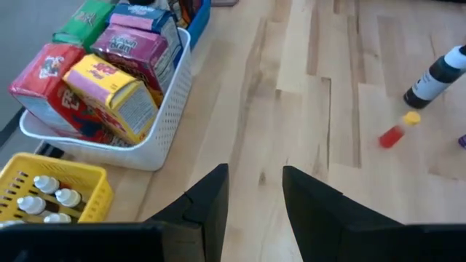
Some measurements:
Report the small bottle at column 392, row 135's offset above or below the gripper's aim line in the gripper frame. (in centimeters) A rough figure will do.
You'd move 5 cm down.
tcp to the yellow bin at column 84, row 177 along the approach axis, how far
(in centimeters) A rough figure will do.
That'd be 14 cm.
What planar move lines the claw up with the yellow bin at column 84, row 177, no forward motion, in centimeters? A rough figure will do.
18 cm left and 8 cm down, roughly.
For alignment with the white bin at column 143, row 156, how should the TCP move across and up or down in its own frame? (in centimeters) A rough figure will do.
Shift 11 cm left and 6 cm down.
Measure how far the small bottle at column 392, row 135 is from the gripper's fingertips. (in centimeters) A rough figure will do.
Something like 28 cm.
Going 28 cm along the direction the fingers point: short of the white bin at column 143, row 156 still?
no
